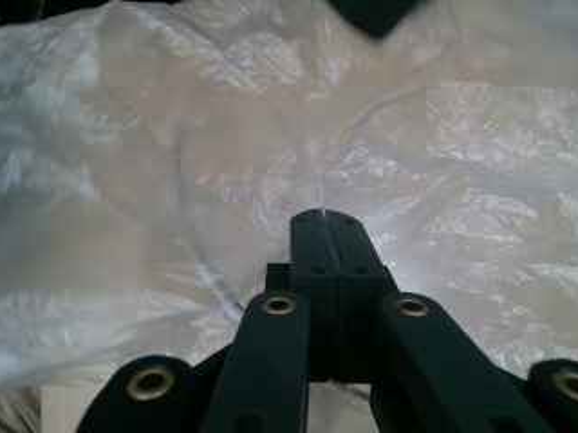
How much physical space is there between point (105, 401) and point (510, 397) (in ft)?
0.186

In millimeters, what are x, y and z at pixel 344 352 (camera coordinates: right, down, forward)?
(12, 29, 84)

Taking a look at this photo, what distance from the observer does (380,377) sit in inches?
3.10

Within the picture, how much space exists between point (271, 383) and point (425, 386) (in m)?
0.022

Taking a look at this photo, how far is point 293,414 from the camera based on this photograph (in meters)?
0.051

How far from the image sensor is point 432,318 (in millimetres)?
72

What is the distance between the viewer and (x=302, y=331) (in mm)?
68

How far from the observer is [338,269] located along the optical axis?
0.283 ft

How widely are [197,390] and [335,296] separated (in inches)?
1.36

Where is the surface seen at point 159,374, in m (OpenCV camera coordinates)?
(-0.020, 0.025, 0.062)

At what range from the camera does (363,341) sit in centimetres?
8.4

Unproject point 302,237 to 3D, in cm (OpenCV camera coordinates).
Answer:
(0.4, 0.6, 11.1)

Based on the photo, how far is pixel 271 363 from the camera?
6.0cm

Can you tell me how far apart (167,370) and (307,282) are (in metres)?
0.033

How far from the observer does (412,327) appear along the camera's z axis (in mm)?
70

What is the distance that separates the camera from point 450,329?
6.9 centimetres
